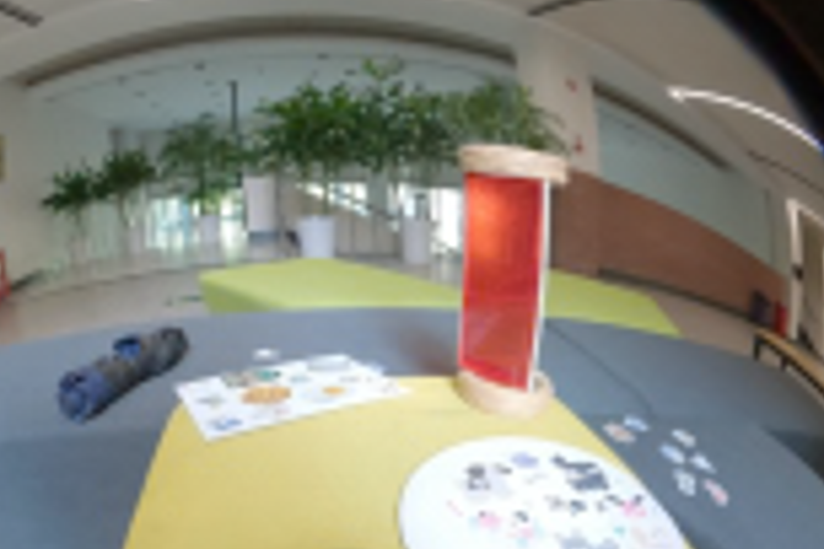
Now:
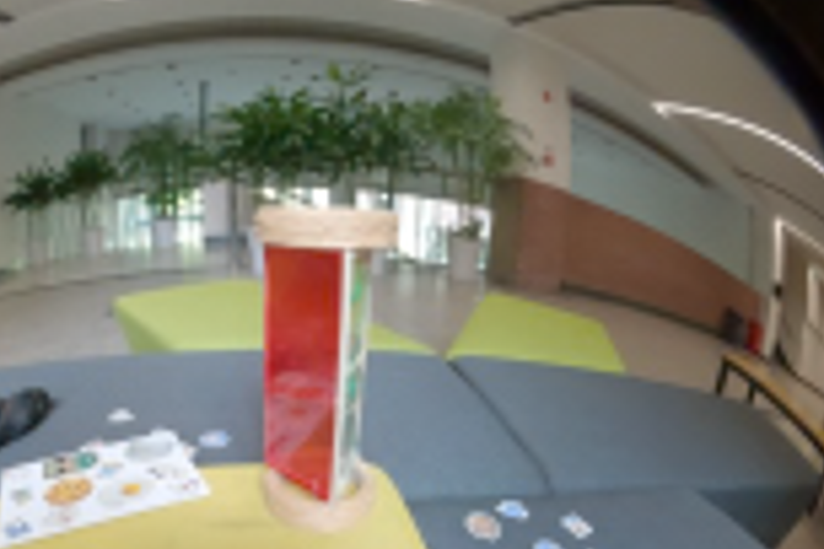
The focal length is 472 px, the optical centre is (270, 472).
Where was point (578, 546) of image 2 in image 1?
[690, 450]
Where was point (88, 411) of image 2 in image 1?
[228, 352]
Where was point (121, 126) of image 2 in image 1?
[152, 128]
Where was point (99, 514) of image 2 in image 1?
[311, 407]
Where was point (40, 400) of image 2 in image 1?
[179, 339]
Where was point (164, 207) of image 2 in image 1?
[202, 205]
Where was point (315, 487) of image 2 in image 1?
[514, 377]
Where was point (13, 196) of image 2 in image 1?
[51, 197]
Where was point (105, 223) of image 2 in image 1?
[144, 222]
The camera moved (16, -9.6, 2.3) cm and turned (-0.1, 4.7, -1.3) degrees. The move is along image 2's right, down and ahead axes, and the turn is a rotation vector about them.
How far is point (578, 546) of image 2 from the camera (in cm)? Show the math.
In image 1: (690, 450)
Lens distortion: too large to triangulate
Estimated depth ≈ 42.6 cm
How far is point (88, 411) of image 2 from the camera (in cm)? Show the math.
In image 1: (228, 352)
Lens distortion: too large to triangulate
Estimated depth ≈ 69.4 cm
